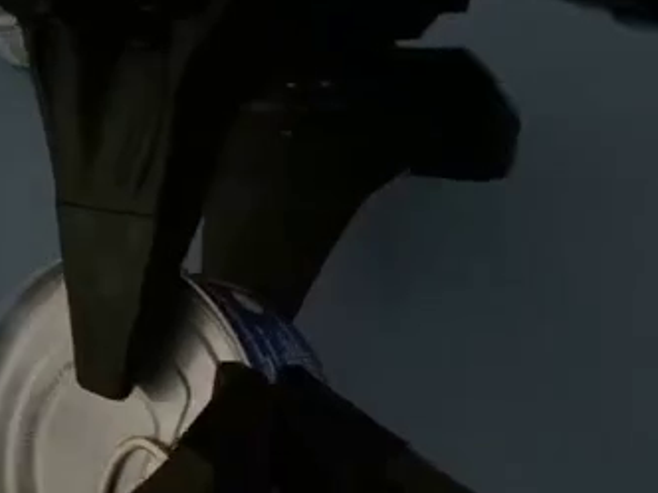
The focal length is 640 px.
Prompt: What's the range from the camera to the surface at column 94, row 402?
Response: 11.6 centimetres.

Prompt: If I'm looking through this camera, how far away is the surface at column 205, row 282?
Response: 11.8 centimetres.

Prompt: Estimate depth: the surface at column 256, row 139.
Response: 15.5 centimetres.

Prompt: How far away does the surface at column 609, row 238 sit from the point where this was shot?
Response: 21.4 centimetres.

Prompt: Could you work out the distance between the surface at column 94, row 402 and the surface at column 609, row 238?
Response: 16.5 centimetres.

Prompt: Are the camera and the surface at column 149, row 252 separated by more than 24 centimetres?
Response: No.

